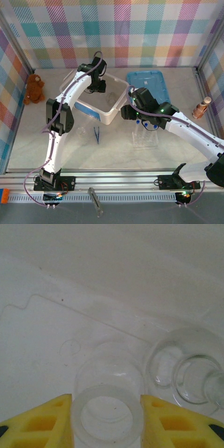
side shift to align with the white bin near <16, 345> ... Left by 92 mm.
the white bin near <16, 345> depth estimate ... 186 mm.
